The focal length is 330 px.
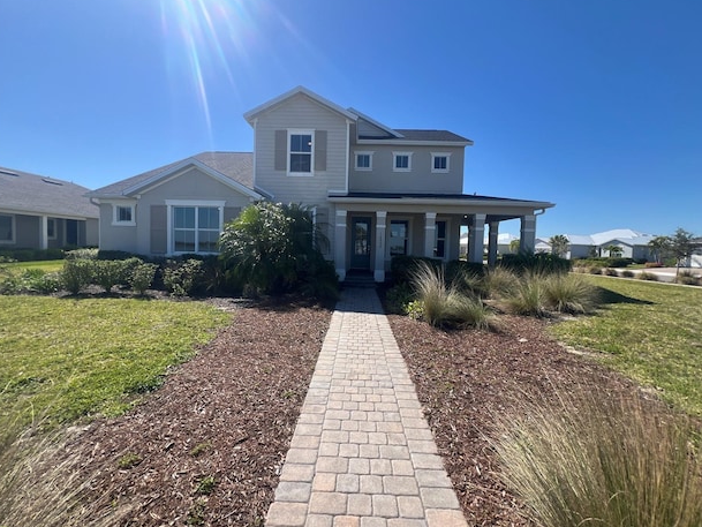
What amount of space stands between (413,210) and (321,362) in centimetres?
925

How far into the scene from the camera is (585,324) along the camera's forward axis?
7.60m

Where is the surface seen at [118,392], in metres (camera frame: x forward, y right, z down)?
(3.91, -2.76, 1.52)

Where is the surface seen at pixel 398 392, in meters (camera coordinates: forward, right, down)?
(4.12, 0.60, 1.62)

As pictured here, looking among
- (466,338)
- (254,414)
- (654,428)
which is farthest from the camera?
(466,338)

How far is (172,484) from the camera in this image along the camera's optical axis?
8.24 ft

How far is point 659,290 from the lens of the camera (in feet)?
50.1

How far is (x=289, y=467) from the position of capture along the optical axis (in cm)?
272

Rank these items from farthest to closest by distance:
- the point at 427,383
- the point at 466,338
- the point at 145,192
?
the point at 145,192, the point at 466,338, the point at 427,383

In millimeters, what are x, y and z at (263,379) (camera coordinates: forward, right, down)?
(4370, -1163, 1541)

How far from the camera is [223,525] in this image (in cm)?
219

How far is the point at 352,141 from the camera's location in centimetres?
1564

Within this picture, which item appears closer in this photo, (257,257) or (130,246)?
(257,257)

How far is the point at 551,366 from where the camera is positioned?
501cm

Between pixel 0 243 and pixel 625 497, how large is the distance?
29065 millimetres

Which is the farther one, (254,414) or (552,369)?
(552,369)

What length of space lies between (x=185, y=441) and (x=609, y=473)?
3251 mm

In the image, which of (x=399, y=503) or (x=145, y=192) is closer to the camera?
(x=399, y=503)

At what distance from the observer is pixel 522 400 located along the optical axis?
11.7ft

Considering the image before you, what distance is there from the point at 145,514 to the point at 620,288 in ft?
62.2

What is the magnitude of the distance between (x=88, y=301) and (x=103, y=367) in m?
5.74

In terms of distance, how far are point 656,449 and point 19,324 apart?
9.61m

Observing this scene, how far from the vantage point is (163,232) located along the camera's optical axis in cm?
1320
